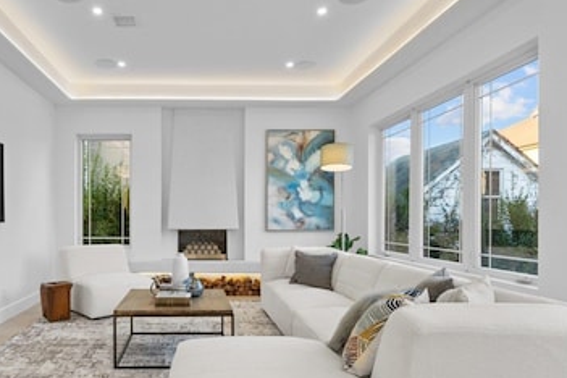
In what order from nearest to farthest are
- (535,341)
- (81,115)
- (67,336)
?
(535,341) < (67,336) < (81,115)

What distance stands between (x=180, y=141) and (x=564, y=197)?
4.60m

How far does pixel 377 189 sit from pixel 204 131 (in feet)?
8.42

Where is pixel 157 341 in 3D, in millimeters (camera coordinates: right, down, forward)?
(-1125, 1352, 3523)

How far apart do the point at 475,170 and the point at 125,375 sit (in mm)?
3359

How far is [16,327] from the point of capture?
3.71 metres

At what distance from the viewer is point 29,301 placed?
4611mm

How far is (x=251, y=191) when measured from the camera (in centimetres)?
635

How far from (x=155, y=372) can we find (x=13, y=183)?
2.98 meters

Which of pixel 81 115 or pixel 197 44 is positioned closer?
pixel 197 44

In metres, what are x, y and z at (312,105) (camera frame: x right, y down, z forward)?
(0.33, -1.17, 6.38)

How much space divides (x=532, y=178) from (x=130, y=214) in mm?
4702

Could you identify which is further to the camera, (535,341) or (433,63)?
(433,63)

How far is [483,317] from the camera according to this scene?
1690mm

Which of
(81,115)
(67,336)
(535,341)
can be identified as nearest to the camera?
(535,341)

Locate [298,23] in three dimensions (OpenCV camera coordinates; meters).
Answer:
(0.08, -1.56, 4.28)

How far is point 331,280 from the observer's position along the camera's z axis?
435cm

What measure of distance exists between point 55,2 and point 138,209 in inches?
123

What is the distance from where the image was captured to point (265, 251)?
194 inches

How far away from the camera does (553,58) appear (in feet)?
10.6

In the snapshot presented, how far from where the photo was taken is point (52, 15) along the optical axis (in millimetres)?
3655

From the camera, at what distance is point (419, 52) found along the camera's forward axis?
459 cm

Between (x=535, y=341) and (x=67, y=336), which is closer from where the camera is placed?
(x=535, y=341)
